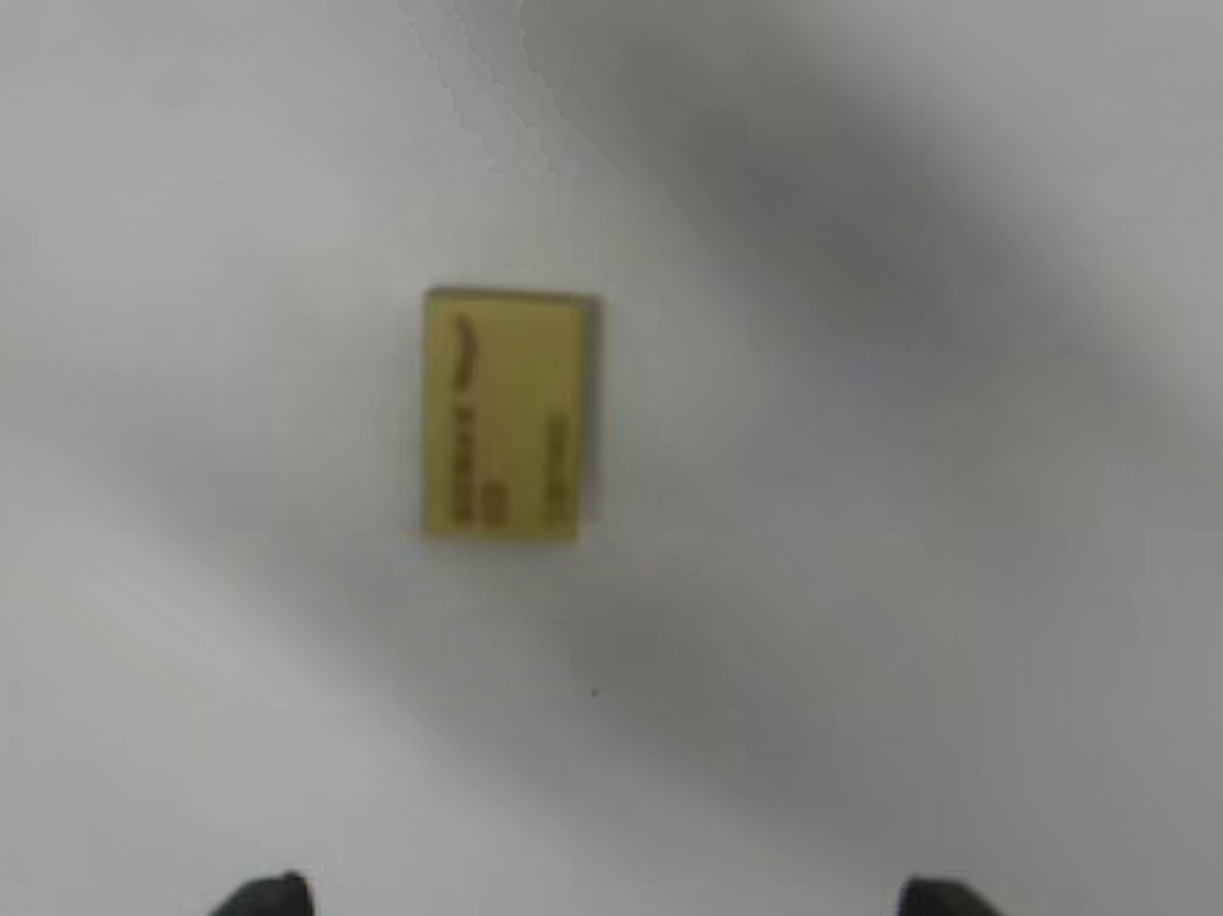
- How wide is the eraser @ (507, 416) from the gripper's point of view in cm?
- 2.2 centimeters
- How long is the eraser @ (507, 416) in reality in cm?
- 3.2 centimeters
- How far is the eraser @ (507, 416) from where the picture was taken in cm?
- 17.6 centimeters
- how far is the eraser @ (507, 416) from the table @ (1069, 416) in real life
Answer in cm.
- 7.8 centimeters
